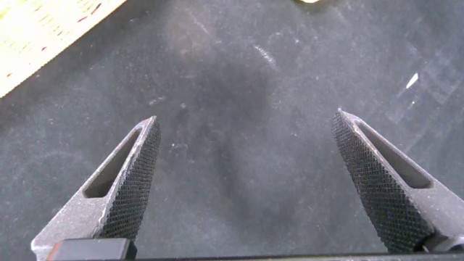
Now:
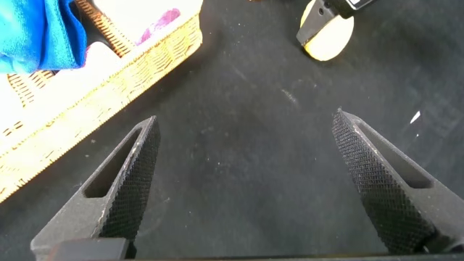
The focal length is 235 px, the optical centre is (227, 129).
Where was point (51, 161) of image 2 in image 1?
out of view
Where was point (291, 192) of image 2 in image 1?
[265, 176]
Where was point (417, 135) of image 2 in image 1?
[413, 102]
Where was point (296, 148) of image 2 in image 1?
[271, 121]
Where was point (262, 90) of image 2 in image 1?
[229, 47]
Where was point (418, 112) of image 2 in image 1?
[416, 73]
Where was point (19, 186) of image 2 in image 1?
out of view
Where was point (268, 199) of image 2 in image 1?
[237, 187]
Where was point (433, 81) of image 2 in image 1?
[435, 35]
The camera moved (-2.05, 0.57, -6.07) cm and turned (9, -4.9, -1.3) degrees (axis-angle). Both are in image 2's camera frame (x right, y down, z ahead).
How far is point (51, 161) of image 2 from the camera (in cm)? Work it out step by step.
Same point in image 1: out of view, so can't triangulate
Depth by eye ≈ 25.1 cm
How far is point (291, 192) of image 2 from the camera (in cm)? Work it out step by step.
Same point in image 1: (265, 176)
Lens distortion: small
With the camera's turn undone = (265, 176) rotated by (-9, 4.9, 1.3) degrees = (287, 218)
Disparity in y = 218 − 192 = 26 px
Pixels from centre = 218 − 129 = 89 px
Depth = (focal length × move down − pixels from centre × move ahead) ÷ disparity = (235 × 0.57 − 89 × (-6.07)) ÷ 26 = (133.95 − (-540.23)) ÷ 26 = 674.18 ÷ 26 = 25.9 cm
